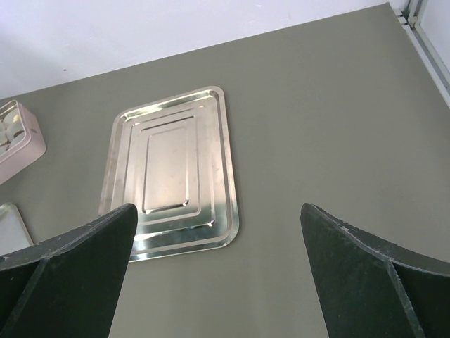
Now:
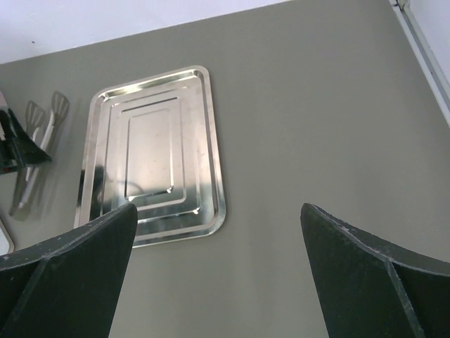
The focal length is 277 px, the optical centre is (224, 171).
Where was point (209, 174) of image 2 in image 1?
[223, 188]
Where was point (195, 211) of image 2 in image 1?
[210, 224]
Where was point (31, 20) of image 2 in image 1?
[65, 51]
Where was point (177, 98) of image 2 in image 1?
[194, 116]
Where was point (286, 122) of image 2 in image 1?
[299, 137]
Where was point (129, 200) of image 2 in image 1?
[146, 213]
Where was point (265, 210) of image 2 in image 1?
[278, 223]
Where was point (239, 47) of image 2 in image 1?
[253, 68]
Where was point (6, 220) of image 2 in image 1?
[32, 232]
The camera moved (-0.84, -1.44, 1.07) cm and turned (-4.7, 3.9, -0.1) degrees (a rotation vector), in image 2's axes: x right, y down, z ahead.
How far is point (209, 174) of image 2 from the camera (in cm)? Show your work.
In image 1: (223, 188)
Lens distortion: small
With the camera's turn undone = (223, 188) rotated by (4.7, -3.9, 0.1) degrees = (204, 165)
Parallax in y = 165 − 174 = -9 px, too small to triangulate
Depth by eye ≈ 45.1 cm
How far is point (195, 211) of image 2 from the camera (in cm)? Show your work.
In image 1: (210, 224)
Lens distortion: small
With the camera's turn undone = (210, 224) rotated by (4.7, -3.9, 0.1) degrees = (191, 201)
Parallax in y = 201 − 211 = -10 px
Pixels from centre = 201 − 171 = 30 px
Depth = (focal length × move down − pixels from centre × move ahead) ÷ parallax = (277 × (-1.44) − 30 × 1.07) ÷ (-10) = (-398.88 − 32.1) ÷ (-10) = -430.98 ÷ (-10) = 43.1 cm
